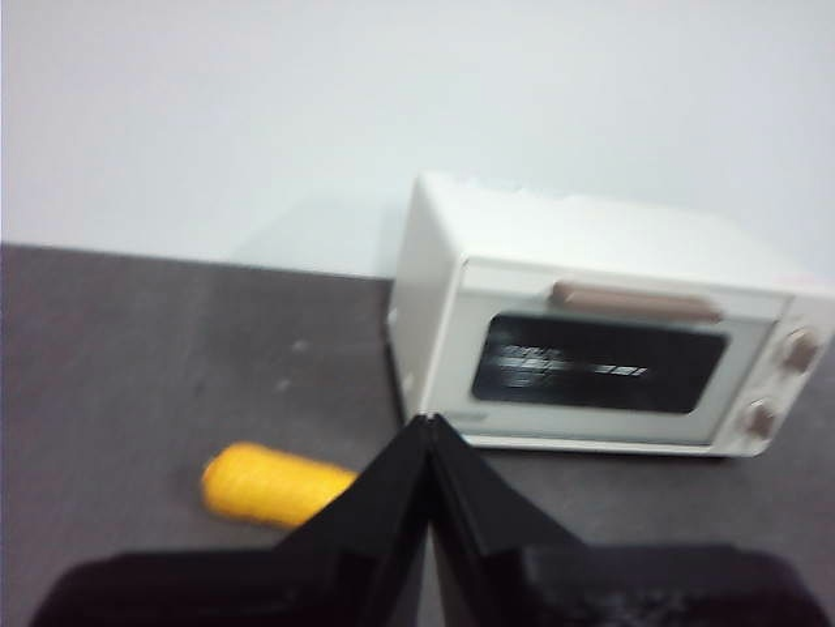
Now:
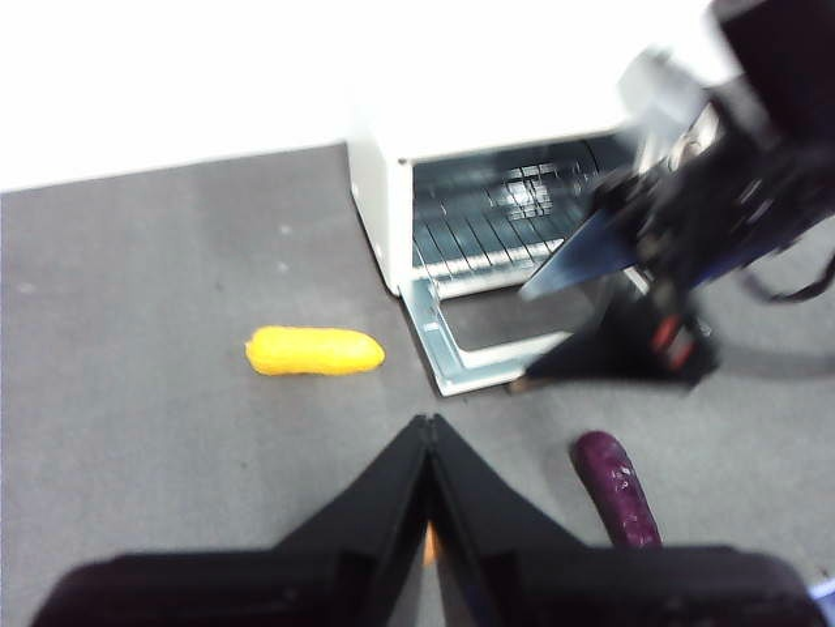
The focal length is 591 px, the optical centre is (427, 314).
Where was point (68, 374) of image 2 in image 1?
out of view
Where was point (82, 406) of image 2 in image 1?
out of view
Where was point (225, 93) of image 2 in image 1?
[275, 198]
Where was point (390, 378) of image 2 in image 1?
hidden
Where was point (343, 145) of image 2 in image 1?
[388, 281]
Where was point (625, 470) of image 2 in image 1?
out of view
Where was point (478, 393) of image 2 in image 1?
hidden
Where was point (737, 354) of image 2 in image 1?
out of view
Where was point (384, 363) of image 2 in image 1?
hidden
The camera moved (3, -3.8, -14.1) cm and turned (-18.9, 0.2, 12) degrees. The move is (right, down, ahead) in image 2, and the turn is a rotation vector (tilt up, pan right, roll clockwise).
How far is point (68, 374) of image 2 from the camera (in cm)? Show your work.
In image 1: out of view, so can't triangulate
Estimated depth: about 60.0 cm
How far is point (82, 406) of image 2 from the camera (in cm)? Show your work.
In image 1: out of view, so can't triangulate
Estimated depth: about 57.4 cm
